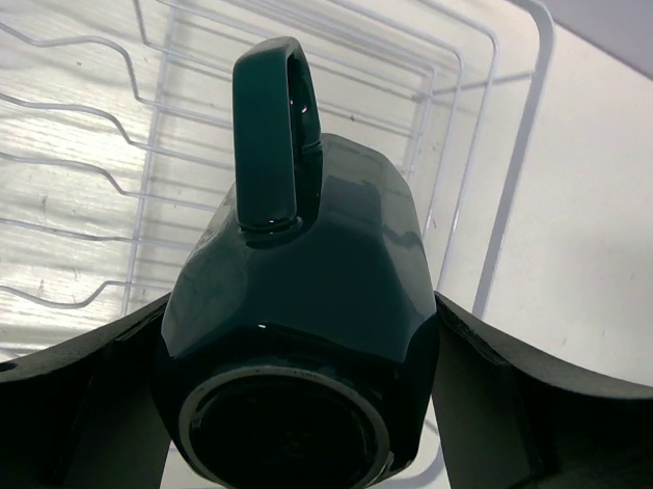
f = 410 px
The camera is separated from the spot at <46, 190> by 0.26 m.
The distance between the lens and the spot at <27, 333> is 0.27 m.
The camera is separated from the spot at <331, 401> by 0.08 m.
distance from the spot at <581, 112> to the spot at <46, 190> is roughly 0.47 m
As for the spot at <257, 243> and the spot at <523, 214>, the farther away is the spot at <523, 214>.
